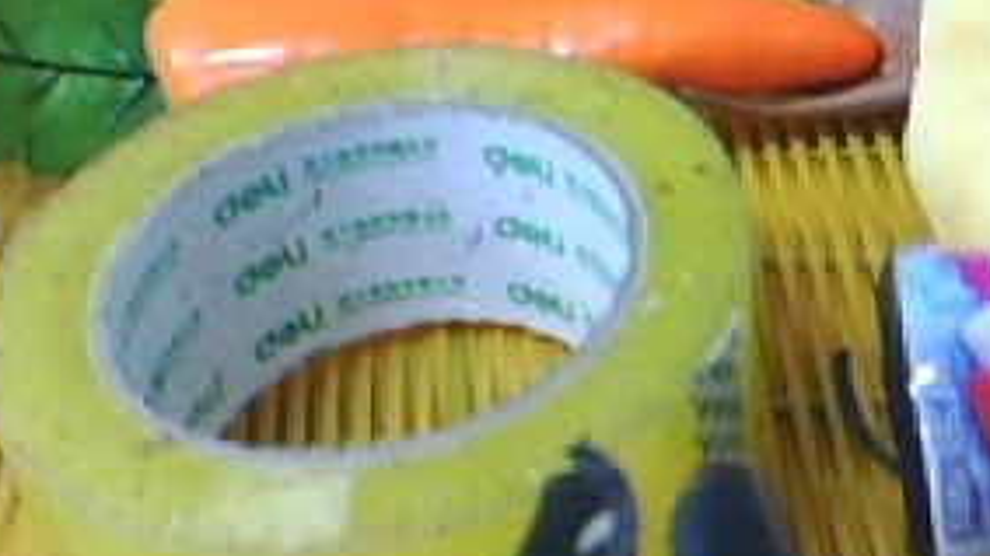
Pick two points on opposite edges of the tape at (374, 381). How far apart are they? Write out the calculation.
Actual size ~ 10.3 cm
Endpoints: (49, 526), (746, 216)
Size in pixels = sqrt((746 - 49)**2 + (526 - 216)**2) = 763 px
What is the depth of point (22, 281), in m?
0.25
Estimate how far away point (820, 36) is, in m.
0.34
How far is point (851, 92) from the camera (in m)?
0.34
